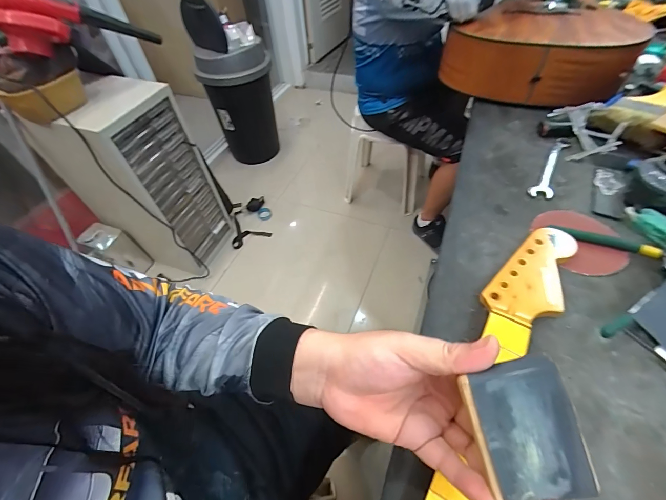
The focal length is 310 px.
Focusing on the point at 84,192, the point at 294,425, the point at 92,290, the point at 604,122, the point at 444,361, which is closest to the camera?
the point at 444,361

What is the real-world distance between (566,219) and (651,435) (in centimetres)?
28.7

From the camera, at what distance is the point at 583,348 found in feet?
1.18

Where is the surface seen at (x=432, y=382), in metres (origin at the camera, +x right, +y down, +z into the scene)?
(0.082, 0.109, 0.262)

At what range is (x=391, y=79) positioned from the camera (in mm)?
1028

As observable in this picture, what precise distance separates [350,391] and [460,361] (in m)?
0.09

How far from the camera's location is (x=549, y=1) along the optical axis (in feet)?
2.65

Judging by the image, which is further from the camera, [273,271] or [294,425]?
[273,271]

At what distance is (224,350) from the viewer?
309mm

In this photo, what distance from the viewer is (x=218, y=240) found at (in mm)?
1448

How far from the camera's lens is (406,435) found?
25.9cm

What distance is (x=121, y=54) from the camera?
120.0 centimetres

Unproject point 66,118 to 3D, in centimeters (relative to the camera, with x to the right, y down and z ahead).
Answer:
(-71.5, -35.1, 83.8)

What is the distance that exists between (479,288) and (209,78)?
5.328 ft

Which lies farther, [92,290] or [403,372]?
[92,290]

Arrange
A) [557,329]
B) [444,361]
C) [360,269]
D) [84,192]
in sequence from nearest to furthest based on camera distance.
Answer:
[444,361] < [557,329] < [84,192] < [360,269]

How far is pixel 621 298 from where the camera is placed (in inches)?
15.52

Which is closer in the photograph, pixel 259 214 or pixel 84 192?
pixel 84 192

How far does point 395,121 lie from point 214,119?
3.691ft

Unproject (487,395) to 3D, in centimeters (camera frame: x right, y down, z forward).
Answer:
(9.7, 9.1, 19.9)

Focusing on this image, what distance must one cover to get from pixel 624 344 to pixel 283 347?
383 mm

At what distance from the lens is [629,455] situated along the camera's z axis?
0.30 metres

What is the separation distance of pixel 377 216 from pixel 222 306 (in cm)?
126.0
